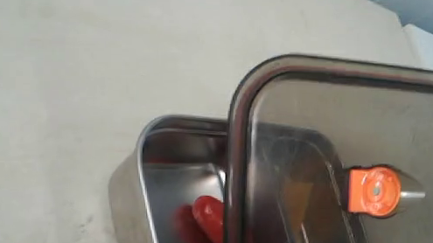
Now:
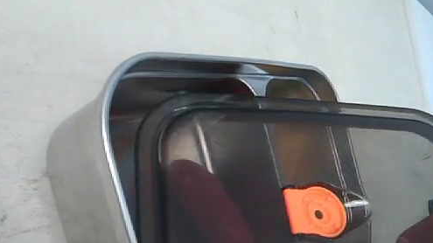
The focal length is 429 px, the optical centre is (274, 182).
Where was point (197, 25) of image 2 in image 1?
[196, 95]
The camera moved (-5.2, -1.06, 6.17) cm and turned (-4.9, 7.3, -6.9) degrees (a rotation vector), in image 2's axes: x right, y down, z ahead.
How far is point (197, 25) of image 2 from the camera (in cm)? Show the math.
Match in image 1: (196, 95)
Lens distortion: small
Corrected for the turn = (196, 95) rotated by (4.9, -7.3, 6.9) degrees = (150, 40)
Parallax in x = 150 - 197 = -47 px
Pixels from centre = 150 - 274 = -124 px
Depth = (focal length * move right - pixels from centre * move ahead) / parallax = (429 * (-5.2) - (-124) * 6.17) / (-47) = (-2230.8 - (-765.08)) / (-47) = -1465.72 / (-47) = 31.2 cm
